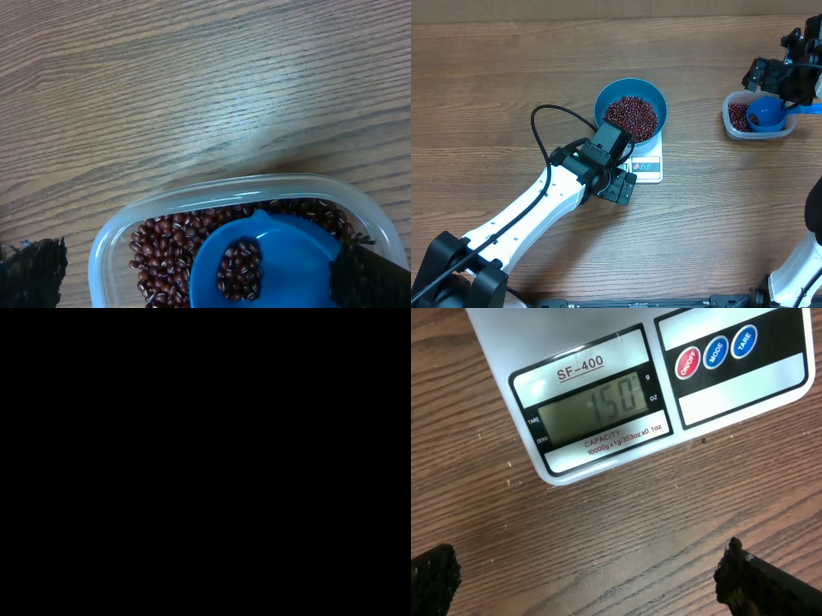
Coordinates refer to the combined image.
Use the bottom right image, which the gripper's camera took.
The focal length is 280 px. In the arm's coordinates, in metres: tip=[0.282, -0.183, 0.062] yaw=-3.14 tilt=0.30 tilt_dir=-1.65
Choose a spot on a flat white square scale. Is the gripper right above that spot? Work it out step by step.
Flat white square scale: pixel (575, 333)
Where the gripper would land: (590, 501)
Offset right in the image ≈ -0.007 m
Offset up in the image ≈ 0.087 m
Image right, in the arm's axes = (cos(yaw), sin(yaw)) = (cos(-3.14), sin(-3.14)) = (-1.000, -0.002)
Image up, in the arm's axes = (-sin(yaw), cos(yaw)) = (0.002, -1.000)
Move = offset right × image right + offset up × image up = -0.007 × (-1.000, -0.002) + 0.087 × (0.002, -1.000) = (0.007, -0.087) m
Target = tip + move = (0.282, -0.183) + (0.007, -0.087) = (0.289, -0.270) m
Length of the move = √(0.007² + (-0.087)²) = 0.087 m
Lined up (within 0.02 m)? 0.087 ≥ 0.02, so no
